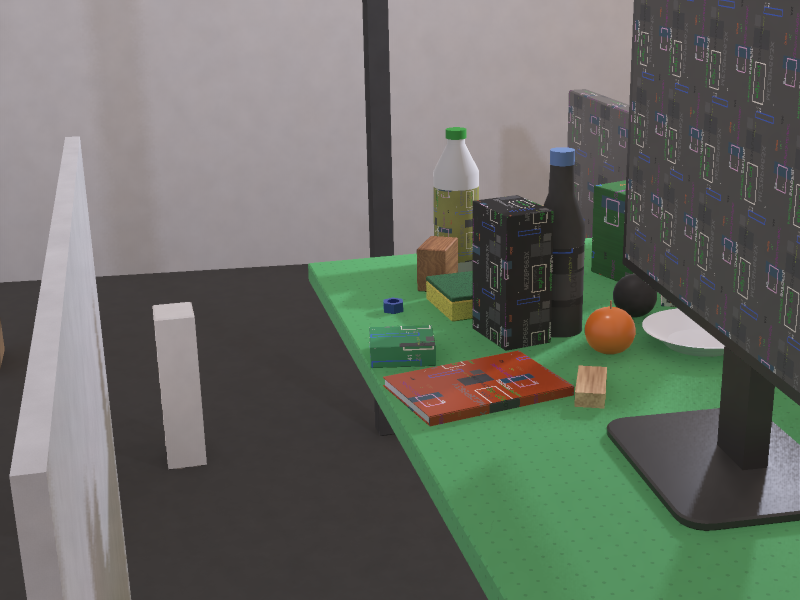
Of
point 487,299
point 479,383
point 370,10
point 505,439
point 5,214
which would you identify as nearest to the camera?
point 505,439

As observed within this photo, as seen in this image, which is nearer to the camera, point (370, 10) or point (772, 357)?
point (772, 357)

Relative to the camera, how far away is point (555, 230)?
1.40 metres

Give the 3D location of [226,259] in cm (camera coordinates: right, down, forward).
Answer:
(-74.0, -17.3, 493.2)

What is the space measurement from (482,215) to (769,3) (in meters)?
0.53

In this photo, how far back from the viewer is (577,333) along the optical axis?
1.45m

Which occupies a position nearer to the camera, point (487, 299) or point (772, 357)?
point (772, 357)

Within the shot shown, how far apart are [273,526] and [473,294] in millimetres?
1576

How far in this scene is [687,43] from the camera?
1100 millimetres

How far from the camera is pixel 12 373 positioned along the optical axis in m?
3.87

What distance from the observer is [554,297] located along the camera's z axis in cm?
142.7

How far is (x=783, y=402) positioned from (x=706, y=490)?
0.25 metres

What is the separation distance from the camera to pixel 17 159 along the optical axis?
4680 mm

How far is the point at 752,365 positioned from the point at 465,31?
392.4cm

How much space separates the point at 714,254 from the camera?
1077mm

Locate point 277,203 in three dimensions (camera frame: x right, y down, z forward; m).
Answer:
(-0.517, -0.408, 4.886)

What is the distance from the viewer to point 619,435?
45.36 inches

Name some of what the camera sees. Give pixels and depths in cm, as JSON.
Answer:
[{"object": "box", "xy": [402, 346], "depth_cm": 135.3}, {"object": "book", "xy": [476, 387], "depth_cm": 127.1}]
